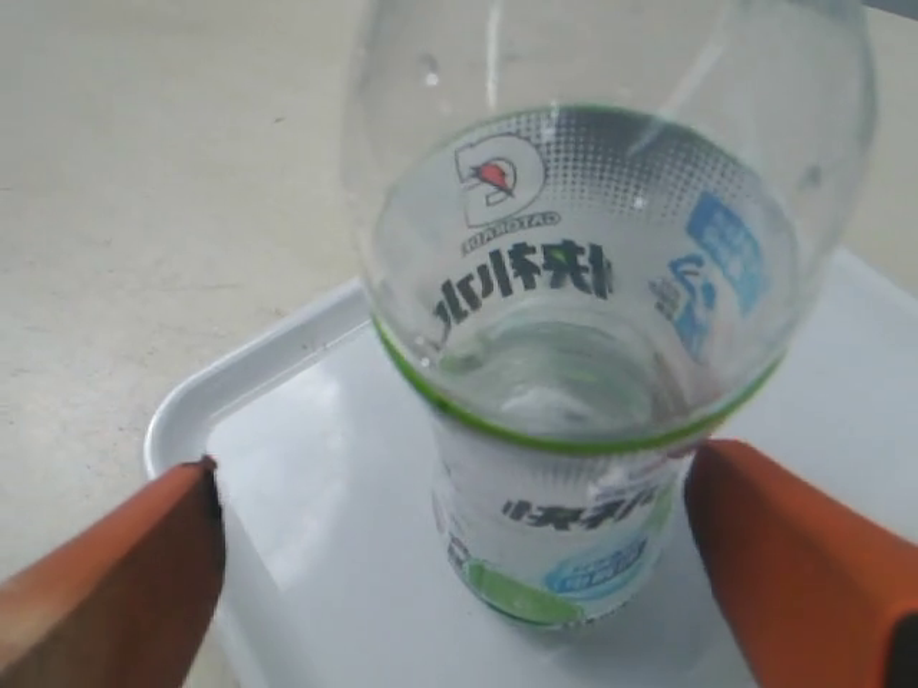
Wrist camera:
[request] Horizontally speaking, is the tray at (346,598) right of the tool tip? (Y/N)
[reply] N
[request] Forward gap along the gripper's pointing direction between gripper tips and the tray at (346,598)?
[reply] 7.5 centimeters
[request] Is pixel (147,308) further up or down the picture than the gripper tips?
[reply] up
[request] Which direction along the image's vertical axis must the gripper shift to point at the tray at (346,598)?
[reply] down
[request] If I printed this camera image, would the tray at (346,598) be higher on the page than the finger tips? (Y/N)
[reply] N
